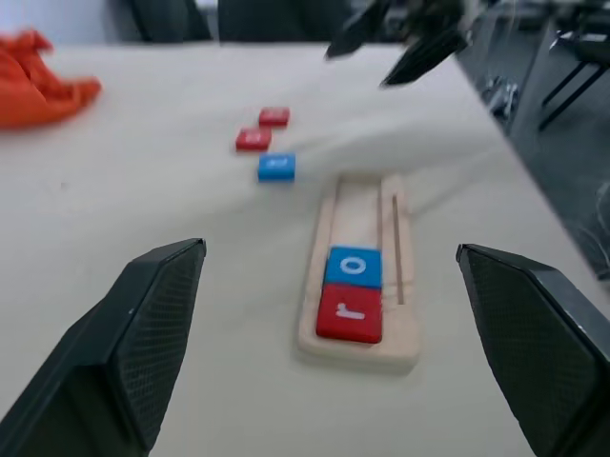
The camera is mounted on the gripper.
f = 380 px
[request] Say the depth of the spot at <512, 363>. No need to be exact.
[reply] 76 mm.
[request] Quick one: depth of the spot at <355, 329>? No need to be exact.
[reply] 173 mm.
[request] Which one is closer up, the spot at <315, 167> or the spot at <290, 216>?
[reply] The spot at <290, 216>.
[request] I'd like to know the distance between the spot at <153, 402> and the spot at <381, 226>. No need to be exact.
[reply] 192 mm.
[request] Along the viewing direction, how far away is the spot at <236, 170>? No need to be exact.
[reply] 313 mm.
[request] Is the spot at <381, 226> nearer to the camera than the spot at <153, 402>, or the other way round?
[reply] The spot at <153, 402>.
